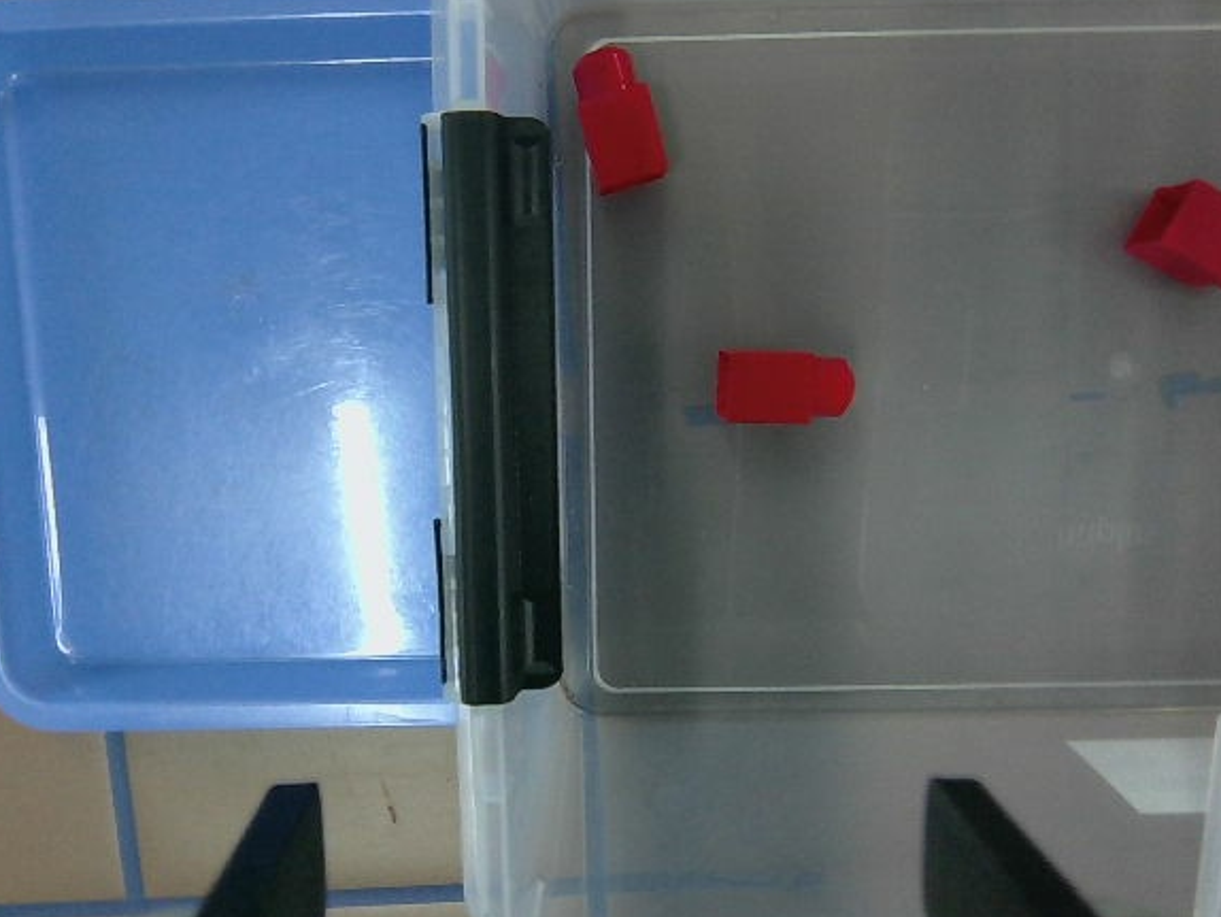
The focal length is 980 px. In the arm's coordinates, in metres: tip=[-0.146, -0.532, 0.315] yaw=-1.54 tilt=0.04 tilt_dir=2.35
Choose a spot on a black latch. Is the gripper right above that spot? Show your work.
Black latch: pixel (490, 213)
Where the gripper would land: (599, 469)
Error right in the picture ≈ -0.035 m
Error up in the picture ≈ 0.105 m
Picture right, in the arm's axes = (cos(yaw), sin(yaw)) = (cos(-1.54), sin(-1.54)) = (0.031, -1.000)
Picture up, in the arm's axes = (-sin(yaw), cos(yaw)) = (1.000, 0.031)
Move = error right · picture right + error up · picture up = -0.035 · (0.031, -1.000) + 0.105 · (1.000, 0.031) = (0.104, 0.038) m
Goal = tip + move = (-0.146, -0.532) + (0.104, 0.038) = (-0.042, -0.494) m
Distance to move = √(0.104² + 0.038²) = 0.111 m
Lined up (within 0.02 m)? 0.111 ≥ 0.02, so no
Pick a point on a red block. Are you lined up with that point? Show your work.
Red block: pixel (617, 113)
Where the gripper would land: (599, 469)
Error right in the picture ≈ 0.007 m
Error up in the picture ≈ 0.159 m
Picture right, in the arm's axes = (cos(yaw), sin(yaw)) = (cos(-1.54), sin(-1.54)) = (0.031, -1.000)
Picture up, in the arm's axes = (-sin(yaw), cos(yaw)) = (1.000, 0.031)
Move = error right · picture right + error up · picture up = 0.007 · (0.031, -1.000) + 0.159 · (1.000, 0.031) = (0.159, -0.002) m
Goal = tip + move = (-0.146, -0.532) + (0.159, -0.002) = (0.013, -0.534) m
Distance to move = √(0.159² + (-0.002)²) = 0.159 m
Lined up (within 0.02 m)? 0.159 ≥ 0.02, so no
